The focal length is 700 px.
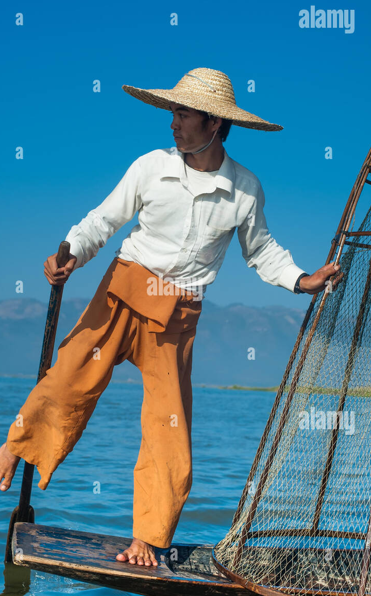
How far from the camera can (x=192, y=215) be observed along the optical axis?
3.46m

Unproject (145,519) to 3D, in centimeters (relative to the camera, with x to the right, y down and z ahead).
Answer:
(-20, 111, 350)

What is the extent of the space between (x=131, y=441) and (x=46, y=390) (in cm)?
781

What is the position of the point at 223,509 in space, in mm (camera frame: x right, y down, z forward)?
(359, 1977, 6509)

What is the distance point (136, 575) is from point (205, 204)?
1799 millimetres

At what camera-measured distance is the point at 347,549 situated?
425 centimetres

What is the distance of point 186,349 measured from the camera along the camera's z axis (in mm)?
3701

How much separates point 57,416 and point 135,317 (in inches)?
25.6

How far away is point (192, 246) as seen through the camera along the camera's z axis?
3.48 metres

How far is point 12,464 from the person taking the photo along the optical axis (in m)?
3.64

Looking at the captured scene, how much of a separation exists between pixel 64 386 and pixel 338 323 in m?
1.56

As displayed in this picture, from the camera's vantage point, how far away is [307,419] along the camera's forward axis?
3.72 metres

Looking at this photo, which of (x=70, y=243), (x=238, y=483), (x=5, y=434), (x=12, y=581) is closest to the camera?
(x=70, y=243)

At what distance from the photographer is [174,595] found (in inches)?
129

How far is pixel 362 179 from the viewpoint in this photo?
3587mm

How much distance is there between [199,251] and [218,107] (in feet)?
2.28

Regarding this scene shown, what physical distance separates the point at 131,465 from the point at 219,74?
6168 millimetres

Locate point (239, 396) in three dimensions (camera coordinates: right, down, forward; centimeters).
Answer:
(263, 477, 3380)

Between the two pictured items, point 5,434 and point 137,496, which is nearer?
point 137,496

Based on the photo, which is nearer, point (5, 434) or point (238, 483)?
point (238, 483)

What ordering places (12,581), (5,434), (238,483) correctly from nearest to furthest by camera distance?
(12,581)
(238,483)
(5,434)

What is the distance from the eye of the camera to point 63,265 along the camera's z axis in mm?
3296

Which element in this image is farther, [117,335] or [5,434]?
[5,434]
